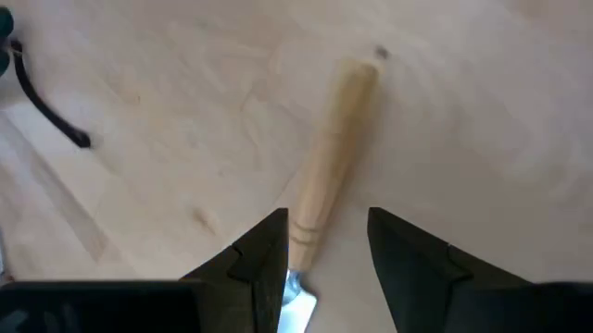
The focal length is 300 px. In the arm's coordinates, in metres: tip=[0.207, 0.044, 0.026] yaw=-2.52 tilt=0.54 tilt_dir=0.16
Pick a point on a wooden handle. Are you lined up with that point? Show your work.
Wooden handle: pixel (330, 166)
Going straight down, the gripper lands at: (351, 202)
Offset right in the image ≈ -0.008 m
Offset up in the image ≈ 0.017 m
Image right, in the arm's axes = (cos(yaw), sin(yaw)) = (cos(-2.52), sin(-2.52)) = (-0.813, -0.582)
Image up, in the arm's axes = (-sin(yaw), cos(yaw)) = (0.582, -0.813)
Move = offset right × image right + offset up × image up = -0.008 × (-0.813, -0.582) + 0.017 × (0.582, -0.813) = (0.016, -0.009) m
Target = tip + move = (0.207, 0.044) + (0.016, -0.009) = (0.223, 0.035) m
Distance to move = √(0.016² + (-0.009)²) = 0.018 m
Lined up (within 0.02 m)? 0.018 < 0.02, so yes
